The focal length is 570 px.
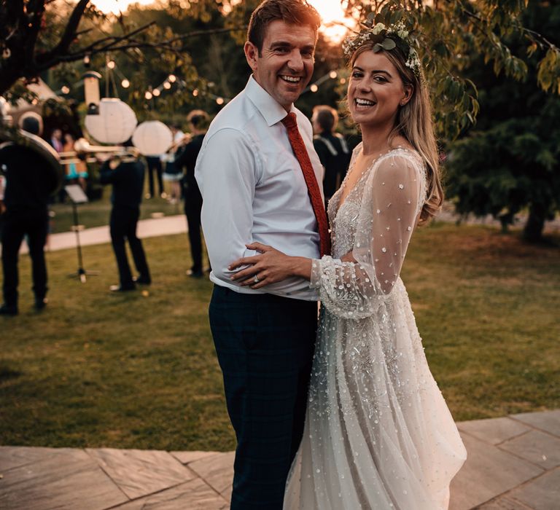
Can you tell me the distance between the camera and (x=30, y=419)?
4.00 metres

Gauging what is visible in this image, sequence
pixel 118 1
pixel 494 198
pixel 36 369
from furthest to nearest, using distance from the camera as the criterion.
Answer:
pixel 494 198 → pixel 36 369 → pixel 118 1

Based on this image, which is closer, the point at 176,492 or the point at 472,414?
the point at 176,492

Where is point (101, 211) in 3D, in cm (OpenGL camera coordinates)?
(-460, 112, -1478)

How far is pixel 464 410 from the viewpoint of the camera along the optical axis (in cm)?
398

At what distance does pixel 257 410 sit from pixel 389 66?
1347mm

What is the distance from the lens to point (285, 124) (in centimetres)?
216

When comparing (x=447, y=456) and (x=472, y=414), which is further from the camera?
(x=472, y=414)

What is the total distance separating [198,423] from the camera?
389 centimetres

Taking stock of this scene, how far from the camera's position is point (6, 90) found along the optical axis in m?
3.61

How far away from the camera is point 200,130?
716 centimetres

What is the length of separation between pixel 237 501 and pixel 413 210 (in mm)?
1271

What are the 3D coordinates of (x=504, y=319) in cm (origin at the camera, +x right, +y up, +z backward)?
(234, -67, -599)

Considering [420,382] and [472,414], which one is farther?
[472,414]

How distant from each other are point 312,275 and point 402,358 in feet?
1.95

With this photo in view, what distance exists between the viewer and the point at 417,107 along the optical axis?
2182 millimetres

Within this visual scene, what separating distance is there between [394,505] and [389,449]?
0.76ft

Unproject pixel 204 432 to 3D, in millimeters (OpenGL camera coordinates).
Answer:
(-496, -1166, -3766)

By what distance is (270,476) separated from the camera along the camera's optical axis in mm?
2125

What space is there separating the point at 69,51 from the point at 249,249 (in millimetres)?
2880

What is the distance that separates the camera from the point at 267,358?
206 cm

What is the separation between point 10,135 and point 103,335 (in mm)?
2186

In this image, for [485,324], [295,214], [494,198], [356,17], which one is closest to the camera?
[295,214]
